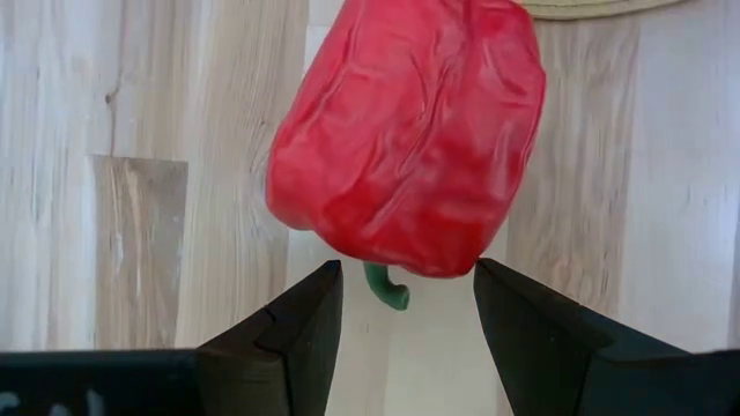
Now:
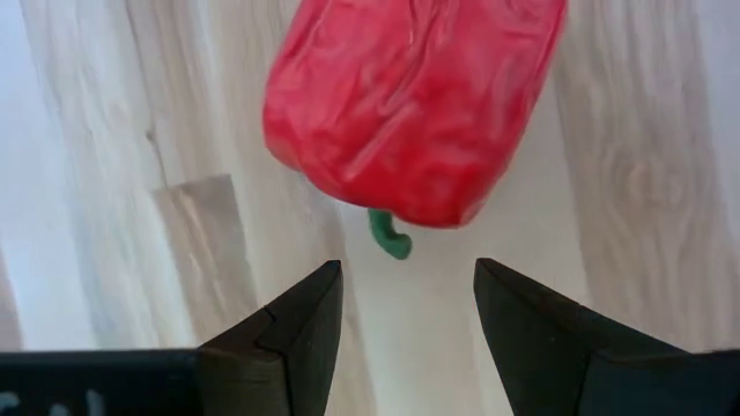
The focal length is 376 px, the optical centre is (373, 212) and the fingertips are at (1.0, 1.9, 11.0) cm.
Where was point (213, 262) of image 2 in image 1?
[140, 246]
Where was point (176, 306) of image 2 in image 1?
[84, 281]
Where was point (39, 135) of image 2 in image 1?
out of view
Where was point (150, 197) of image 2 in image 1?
[89, 160]
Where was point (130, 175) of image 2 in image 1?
[72, 132]
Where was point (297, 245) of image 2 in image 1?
[238, 253]
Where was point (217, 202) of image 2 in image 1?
[165, 187]
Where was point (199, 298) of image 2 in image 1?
[113, 279]
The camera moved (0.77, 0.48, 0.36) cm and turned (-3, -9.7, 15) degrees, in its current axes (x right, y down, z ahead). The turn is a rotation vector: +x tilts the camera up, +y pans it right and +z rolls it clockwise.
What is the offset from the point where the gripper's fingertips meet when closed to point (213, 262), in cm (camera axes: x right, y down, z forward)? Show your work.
Same point in image 1: (140, 246)
Lens distortion: small
With the camera's turn undone = (140, 246) rotated by (3, 9.7, -15) degrees = (233, 271)
Shift in x = 233 - 213 = 20 px
Pixels from centre = 233 - 373 = -140 px
Depth = (focal length * move right - pixels from centre * move ahead) / shift = (376 * 0.77 - (-140) * 0.36) / 20 = (289.52 - (-50.4)) / 20 = 339.92 / 20 = 17.0 cm
Right of the camera = (x - centre x) * depth / focal length = (213 - 373) * 17.0 / 376 = -7.2 cm
Down from the camera = (y - centre y) * depth / focal length = (262 - 212) * 17.0 / 376 = 2.3 cm
From the fingertips = (right, down, depth) - fingertips = (-7.2, 2.3, 17.0) - (1.0, 1.9, 11.0) = (-8.2, 0.4, 6.0) cm
Between the fingers? no
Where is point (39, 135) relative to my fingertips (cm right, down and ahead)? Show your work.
Same point in image 1: out of view, so can't triangulate
Depth by eye ≈ 17.9 cm
Right of the camera ≈ -16.2 cm
Down from the camera ≈ -3.7 cm
From the fingertips = (right, down, depth) - fingertips = (-16.2, -3.7, 17.9) - (1.0, 1.9, 11.0) = (-17.2, -5.6, 6.9) cm
Between the fingers? no
